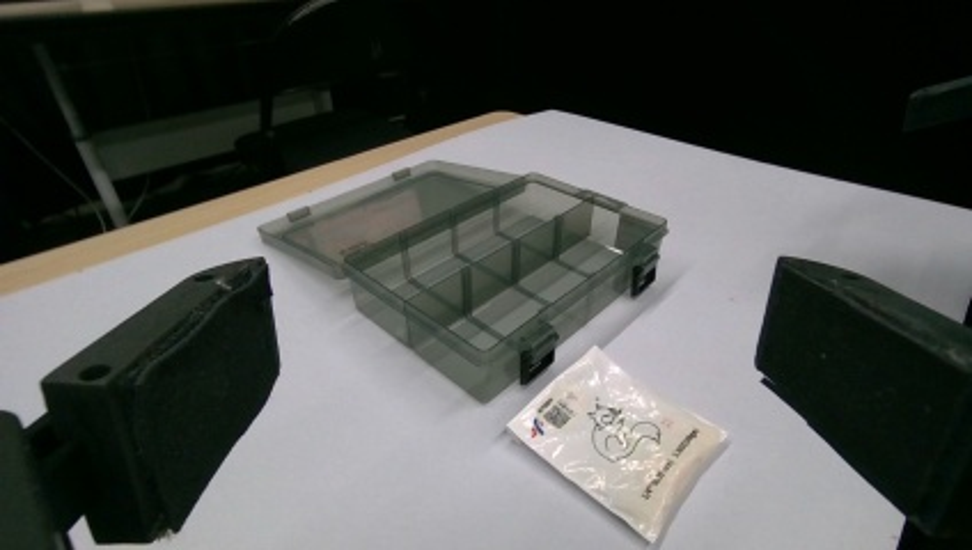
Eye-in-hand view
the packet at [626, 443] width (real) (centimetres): 8
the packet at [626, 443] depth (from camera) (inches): 10
